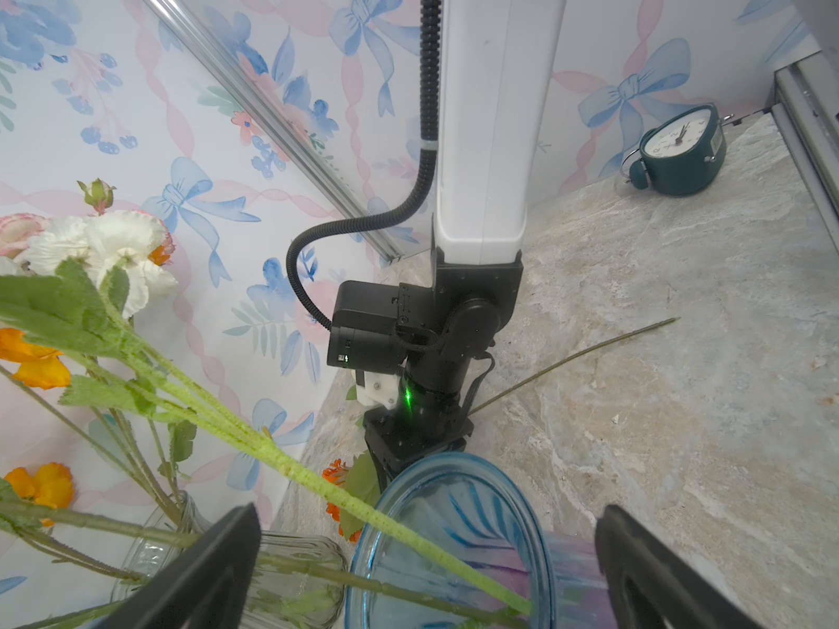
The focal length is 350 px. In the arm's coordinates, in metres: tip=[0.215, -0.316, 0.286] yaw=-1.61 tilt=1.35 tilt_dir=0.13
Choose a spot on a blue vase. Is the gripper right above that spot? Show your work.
Blue vase: pixel (453, 496)
Where the gripper would land: (530, 572)
Gap right in the image ≈ -0.039 m
Gap up in the image ≈ 0.039 m
Image right, in the arm's axes = (cos(yaw), sin(yaw)) = (cos(-1.61), sin(-1.61)) = (-0.039, -0.999)
Image up, in the arm's axes = (-sin(yaw), cos(yaw)) = (0.999, -0.039)
Move = gap right × image right + gap up × image up = -0.039 × (-0.039, -0.999) + 0.039 × (0.999, -0.039) = (0.040, 0.037) m
Target = tip + move = (0.215, -0.316) + (0.040, 0.037) = (0.255, -0.279) m
Length of the move = √(0.040² + 0.037²) = 0.054 m
Lined up (within 0.02 m)? 0.054 ≥ 0.02, so no
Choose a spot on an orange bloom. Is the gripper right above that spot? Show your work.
Orange bloom: pixel (41, 372)
Where the gripper would land: (530, 572)
Gap right in the image ≈ -0.284 m
Gap up in the image ≈ 0.131 m
Image right, in the arm's axes = (cos(yaw), sin(yaw)) = (cos(-1.61), sin(-1.61)) = (-0.039, -0.999)
Image up, in the arm's axes = (-sin(yaw), cos(yaw)) = (0.999, -0.039)
Move = gap right × image right + gap up × image up = -0.284 × (-0.039, -0.999) + 0.131 × (0.999, -0.039) = (0.142, 0.279) m
Target = tip + move = (0.215, -0.316) + (0.142, 0.279) = (0.357, -0.037) m
Length of the move = √(0.142² + 0.279²) = 0.313 m
Lined up (within 0.02 m)? 0.313 ≥ 0.02, so no
